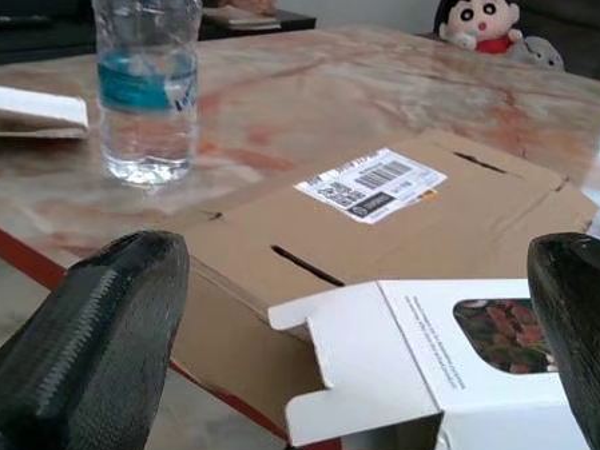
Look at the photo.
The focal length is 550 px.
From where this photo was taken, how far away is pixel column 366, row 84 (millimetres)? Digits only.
572

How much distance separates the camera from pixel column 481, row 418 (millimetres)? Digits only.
146

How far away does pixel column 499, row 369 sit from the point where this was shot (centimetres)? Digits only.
16

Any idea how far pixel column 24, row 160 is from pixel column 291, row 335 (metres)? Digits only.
0.21

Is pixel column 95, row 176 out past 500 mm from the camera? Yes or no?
No

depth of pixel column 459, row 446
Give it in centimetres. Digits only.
14

